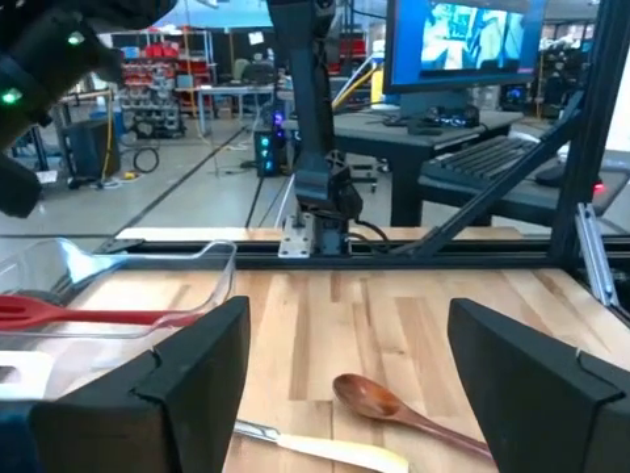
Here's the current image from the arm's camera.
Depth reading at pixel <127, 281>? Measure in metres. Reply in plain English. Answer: Approximately 0.632 meters.
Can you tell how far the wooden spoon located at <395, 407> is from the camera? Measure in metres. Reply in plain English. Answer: The camera is 0.381 meters from the wooden spoon located at <395, 407>.
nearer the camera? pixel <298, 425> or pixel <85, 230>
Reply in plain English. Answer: The closer one is pixel <298, 425>.
